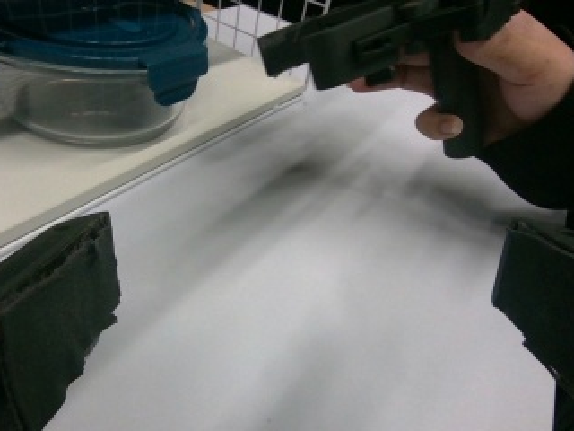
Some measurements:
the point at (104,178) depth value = 0.23 m
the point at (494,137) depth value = 0.27 m
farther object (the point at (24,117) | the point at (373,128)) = the point at (373,128)
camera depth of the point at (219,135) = 0.32 m
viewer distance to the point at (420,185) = 0.34 m
